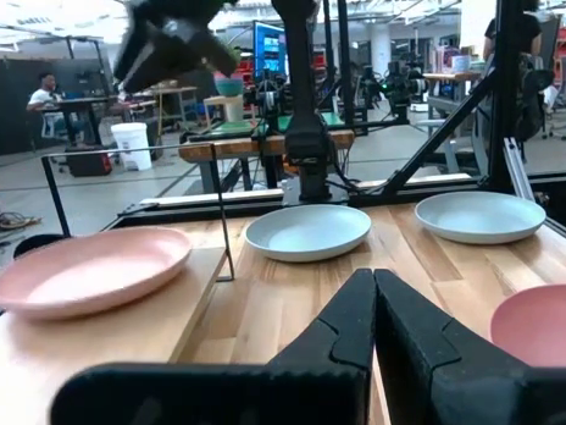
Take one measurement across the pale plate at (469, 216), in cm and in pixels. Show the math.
True size ≈ 18.6 cm
Edge pixels: (417, 217), (545, 217)
Size in the image = 545 - 417 = 128 px
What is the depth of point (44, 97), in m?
4.62
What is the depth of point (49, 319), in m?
0.38
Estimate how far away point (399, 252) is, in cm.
56.0
